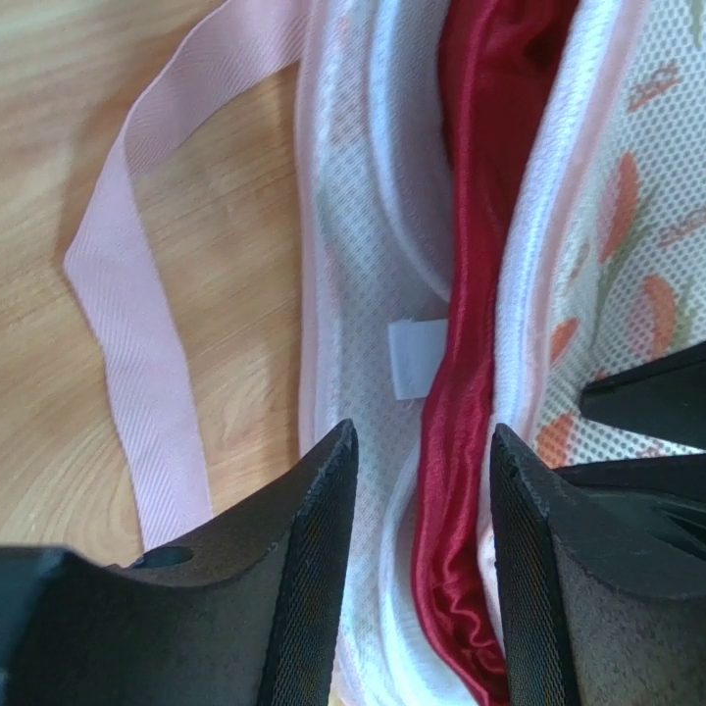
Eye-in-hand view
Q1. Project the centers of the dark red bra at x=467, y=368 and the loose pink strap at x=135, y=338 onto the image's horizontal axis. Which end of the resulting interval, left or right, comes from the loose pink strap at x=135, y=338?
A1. Left.

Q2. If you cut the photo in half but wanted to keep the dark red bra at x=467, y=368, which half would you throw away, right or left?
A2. Left.

